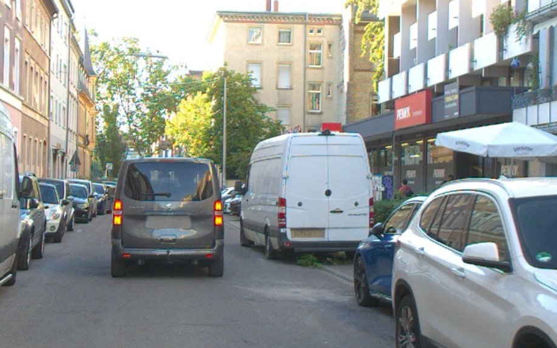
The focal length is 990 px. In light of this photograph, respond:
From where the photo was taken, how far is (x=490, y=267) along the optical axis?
6.80 meters

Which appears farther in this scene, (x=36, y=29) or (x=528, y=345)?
(x=36, y=29)

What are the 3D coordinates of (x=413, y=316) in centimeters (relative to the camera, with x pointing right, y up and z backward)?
(111, -113, -836)

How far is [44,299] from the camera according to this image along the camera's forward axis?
42.0 feet

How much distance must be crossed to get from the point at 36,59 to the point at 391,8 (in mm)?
26238

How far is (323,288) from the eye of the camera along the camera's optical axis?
1470cm

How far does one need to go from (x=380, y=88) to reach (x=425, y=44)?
739 centimetres

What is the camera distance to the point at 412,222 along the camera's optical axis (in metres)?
8.52

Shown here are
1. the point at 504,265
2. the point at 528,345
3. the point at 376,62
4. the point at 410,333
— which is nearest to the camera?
the point at 528,345

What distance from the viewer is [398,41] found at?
213 feet

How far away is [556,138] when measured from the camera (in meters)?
22.8

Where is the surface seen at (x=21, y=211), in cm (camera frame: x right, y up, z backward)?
(-386, -54, -1458)

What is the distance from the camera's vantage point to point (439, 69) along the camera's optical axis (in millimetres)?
54461

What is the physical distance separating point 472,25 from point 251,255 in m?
34.6

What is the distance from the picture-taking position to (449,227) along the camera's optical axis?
7.86m

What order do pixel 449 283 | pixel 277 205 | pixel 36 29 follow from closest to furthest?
pixel 449 283, pixel 277 205, pixel 36 29

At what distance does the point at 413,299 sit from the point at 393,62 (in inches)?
2422

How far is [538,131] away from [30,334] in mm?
16404

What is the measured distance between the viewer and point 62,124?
64.6 m

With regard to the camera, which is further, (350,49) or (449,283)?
(350,49)

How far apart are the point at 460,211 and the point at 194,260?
324 inches

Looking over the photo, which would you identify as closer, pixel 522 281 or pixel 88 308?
pixel 522 281

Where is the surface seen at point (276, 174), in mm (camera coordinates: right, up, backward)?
(-60, -14, -20594)
